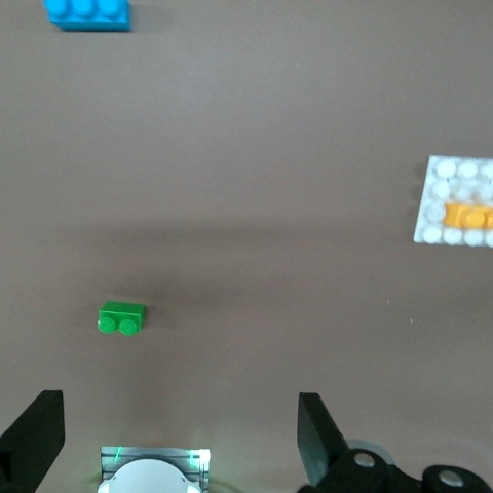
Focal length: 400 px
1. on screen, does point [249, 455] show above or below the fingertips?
Point [249, 455] appears below the fingertips in the frame.
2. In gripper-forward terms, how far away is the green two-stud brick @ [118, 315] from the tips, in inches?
16.8 inches.
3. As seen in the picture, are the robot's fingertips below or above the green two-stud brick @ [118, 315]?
In the picture, the robot's fingertips are below the green two-stud brick @ [118, 315].
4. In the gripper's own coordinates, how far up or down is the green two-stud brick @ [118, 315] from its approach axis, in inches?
It's 2.8 inches down.
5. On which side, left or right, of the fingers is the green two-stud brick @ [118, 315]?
Going by the photo, left.
